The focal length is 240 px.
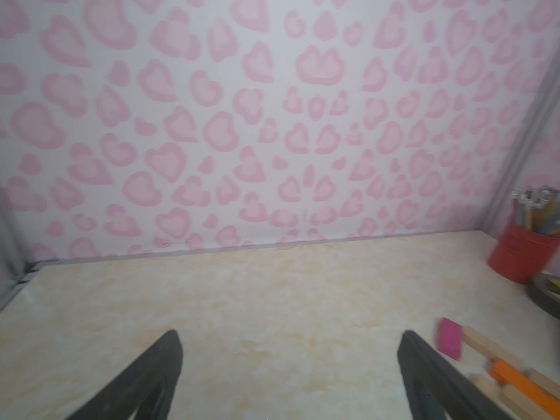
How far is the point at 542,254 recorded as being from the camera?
18.13 inches

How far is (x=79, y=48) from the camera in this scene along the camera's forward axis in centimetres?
38.3

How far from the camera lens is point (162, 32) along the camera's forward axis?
0.393 metres

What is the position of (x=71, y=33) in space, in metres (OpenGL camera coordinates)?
(-0.320, 0.255, -0.374)

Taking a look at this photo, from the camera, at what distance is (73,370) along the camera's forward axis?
32.3cm

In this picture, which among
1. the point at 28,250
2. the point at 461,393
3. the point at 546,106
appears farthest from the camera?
the point at 546,106

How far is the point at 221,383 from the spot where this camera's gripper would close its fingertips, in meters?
0.284

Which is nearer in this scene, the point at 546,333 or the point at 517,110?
the point at 546,333

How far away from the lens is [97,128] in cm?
43.4

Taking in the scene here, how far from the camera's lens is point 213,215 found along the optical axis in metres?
0.547

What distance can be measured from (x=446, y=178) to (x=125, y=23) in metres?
0.766

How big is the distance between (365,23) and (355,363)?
0.552 metres

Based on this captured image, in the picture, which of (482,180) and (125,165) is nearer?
(125,165)

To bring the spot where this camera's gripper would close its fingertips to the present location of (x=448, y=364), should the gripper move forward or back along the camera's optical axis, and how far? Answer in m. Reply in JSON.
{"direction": "back", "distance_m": 0.025}

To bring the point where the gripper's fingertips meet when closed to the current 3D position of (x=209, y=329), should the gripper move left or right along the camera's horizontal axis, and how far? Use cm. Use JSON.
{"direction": "left", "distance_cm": 11.5}

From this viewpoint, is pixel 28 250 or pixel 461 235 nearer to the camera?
pixel 28 250

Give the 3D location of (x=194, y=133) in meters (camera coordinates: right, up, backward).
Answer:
(-0.166, 0.140, -0.467)

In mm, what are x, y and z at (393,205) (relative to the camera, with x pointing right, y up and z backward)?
(312, 11, -630)

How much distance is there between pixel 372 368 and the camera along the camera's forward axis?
33.6 cm

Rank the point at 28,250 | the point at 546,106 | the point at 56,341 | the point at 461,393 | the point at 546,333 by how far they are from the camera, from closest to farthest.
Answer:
the point at 461,393 → the point at 56,341 → the point at 546,333 → the point at 28,250 → the point at 546,106

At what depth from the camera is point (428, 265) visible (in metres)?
0.534

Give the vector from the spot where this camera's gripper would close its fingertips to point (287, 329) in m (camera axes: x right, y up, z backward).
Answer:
(0.008, -0.133, -0.288)

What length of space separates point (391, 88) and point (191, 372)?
23.81 inches

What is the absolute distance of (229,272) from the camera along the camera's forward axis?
48.8 centimetres

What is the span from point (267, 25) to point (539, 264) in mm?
703

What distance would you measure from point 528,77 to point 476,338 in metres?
0.601

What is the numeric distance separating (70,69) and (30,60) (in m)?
0.050
